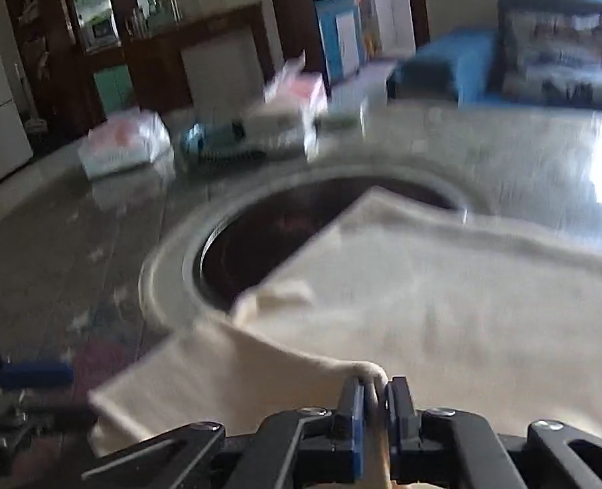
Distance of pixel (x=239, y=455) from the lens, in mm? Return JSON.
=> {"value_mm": 85}
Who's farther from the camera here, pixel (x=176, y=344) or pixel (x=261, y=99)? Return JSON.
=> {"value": "pixel (x=261, y=99)"}
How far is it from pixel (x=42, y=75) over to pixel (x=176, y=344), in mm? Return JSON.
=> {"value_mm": 5032}
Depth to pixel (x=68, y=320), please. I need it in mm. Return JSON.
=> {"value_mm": 413}
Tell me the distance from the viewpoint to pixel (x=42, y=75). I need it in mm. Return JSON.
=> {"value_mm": 4274}
